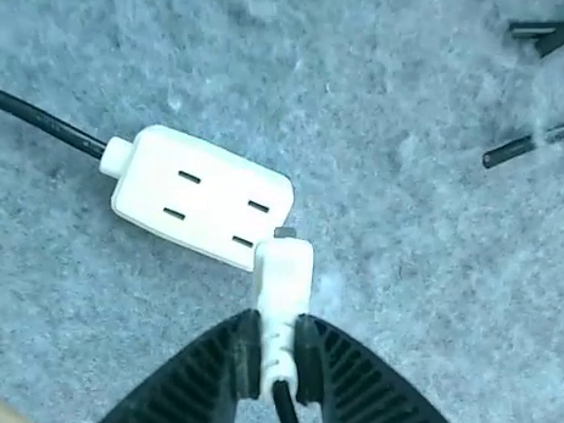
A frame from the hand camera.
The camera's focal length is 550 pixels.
The range offset of the white outlet block at <201, 196> beyond the white two-prong plug at <282, 278> is 3.5 cm.
Relative to the camera, pixel <489, 235> sits at a depth of 18.6 cm.
The camera's distance to the grey carpet at <463, 302> comes out to 19.3 cm.
The z-distance from the camera to pixel <145, 337> is 20.2 cm.
Seen from the camera, pixel <380, 182> lies at a depth of 18.3 cm.
In camera coordinates, pixel <517, 402> has a depth of 20.3 cm.
The image puts pixel <222, 117> at a depth of 18.1 cm.
